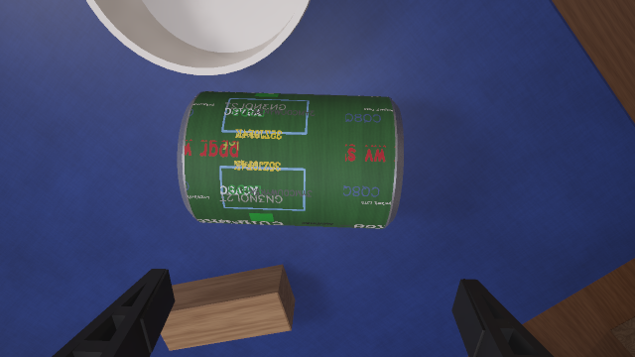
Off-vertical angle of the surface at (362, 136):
50 deg
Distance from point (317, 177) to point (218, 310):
6 inches
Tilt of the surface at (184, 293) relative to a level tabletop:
90 deg
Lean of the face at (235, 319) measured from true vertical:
90 deg
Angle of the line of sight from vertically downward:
24 deg
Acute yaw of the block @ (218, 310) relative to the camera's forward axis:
73 deg
